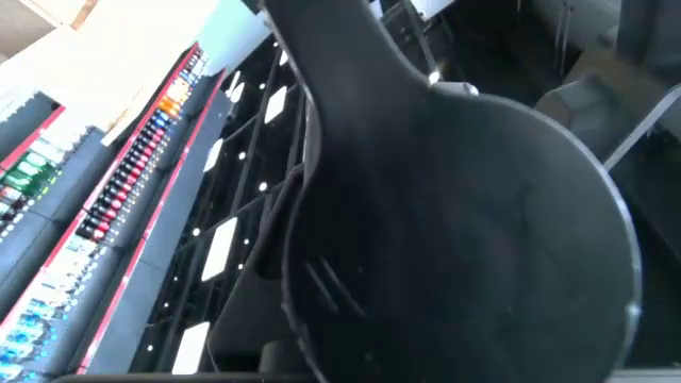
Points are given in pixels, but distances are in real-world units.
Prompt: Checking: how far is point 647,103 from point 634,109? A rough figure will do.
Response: 6 millimetres

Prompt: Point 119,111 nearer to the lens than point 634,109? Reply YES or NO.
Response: NO

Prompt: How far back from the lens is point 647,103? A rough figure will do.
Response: 187 millimetres

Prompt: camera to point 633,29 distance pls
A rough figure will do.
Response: 184 millimetres

